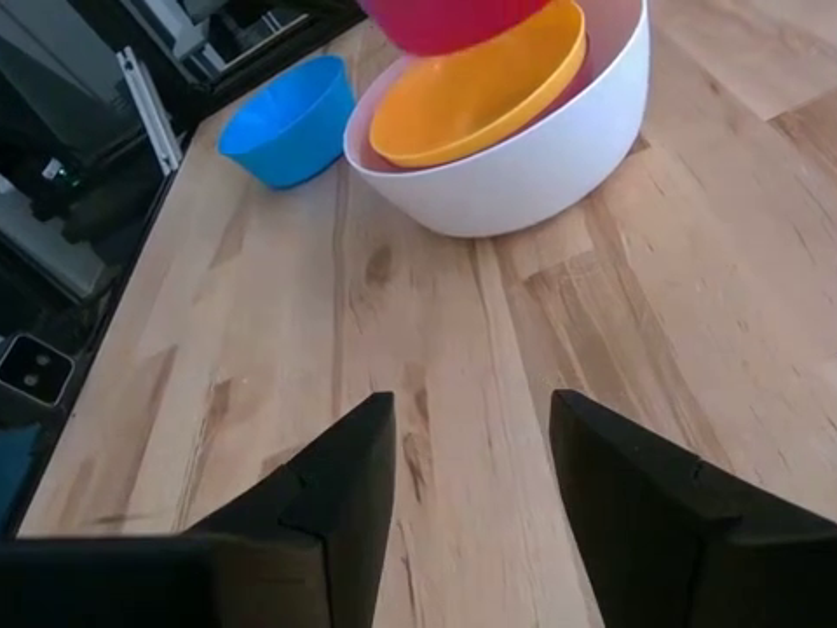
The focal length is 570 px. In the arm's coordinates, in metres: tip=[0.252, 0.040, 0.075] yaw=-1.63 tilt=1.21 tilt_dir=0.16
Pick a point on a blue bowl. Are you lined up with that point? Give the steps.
Blue bowl: at (283, 133)
Where the gripper would land if lowered vertically: (613, 578)
Offset right in the image ≈ -0.145 m
Offset up in the image ≈ 0.311 m
Image right, in the arm's axes = (cos(yaw), sin(yaw)) = (cos(-1.63), sin(-1.63)) = (-0.059, -0.998)
Image up, in the arm's axes = (-sin(yaw), cos(yaw)) = (0.998, -0.059)
Move = offset right × image right + offset up × image up = -0.145 × (-0.059, -0.998) + 0.311 × (0.998, -0.059) = (0.319, 0.126) m
New position = tip + move = (0.252, 0.040) + (0.319, 0.126) = (0.571, 0.166) m
Length of the move = √(0.319² + 0.126²) = 0.343 m
Lined up (within 0.02 m)? 0.343 ≥ 0.02, so no
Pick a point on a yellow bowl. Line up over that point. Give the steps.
Yellow bowl: at (469, 95)
Where the gripper would land if lowered vertically: (613, 578)
Offset right in the image ≈ -0.011 m
Offset up in the image ≈ 0.264 m
Image right, in the arm's axes = (cos(yaw), sin(yaw)) = (cos(-1.63), sin(-1.63)) = (-0.059, -0.998)
Image up, in the arm's axes = (-sin(yaw), cos(yaw)) = (0.998, -0.059)
Move = offset right × image right + offset up × image up = -0.011 × (-0.059, -0.998) + 0.264 × (0.998, -0.059) = (0.264, -0.005) m
New position = tip + move = (0.252, 0.040) + (0.264, -0.005) = (0.516, 0.035) m
Length of the move = √(0.264² + (-0.005)²) = 0.264 m
Already lined up (within 0.02 m)? 0.264 ≥ 0.02, so no
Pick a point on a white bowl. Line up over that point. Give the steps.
White bowl: at (492, 192)
Where the gripper would land if lowered vertically: (613, 578)
Offset right in the image ≈ -0.005 m
Offset up in the image ≈ 0.150 m
Image right, in the arm's axes = (cos(yaw), sin(yaw)) = (cos(-1.63), sin(-1.63)) = (-0.059, -0.998)
Image up, in the arm's axes = (-sin(yaw), cos(yaw)) = (0.998, -0.059)
Move = offset right × image right + offset up × image up = -0.005 × (-0.059, -0.998) + 0.150 × (0.998, -0.059) = (0.150, -0.004) m
New position = tip + move = (0.252, 0.040) + (0.150, -0.004) = (0.402, 0.036) m
Length of the move = √(0.150² + (-0.004)²) = 0.150 m
Already lined up (within 0.02 m)? 0.150 ≥ 0.02, so no
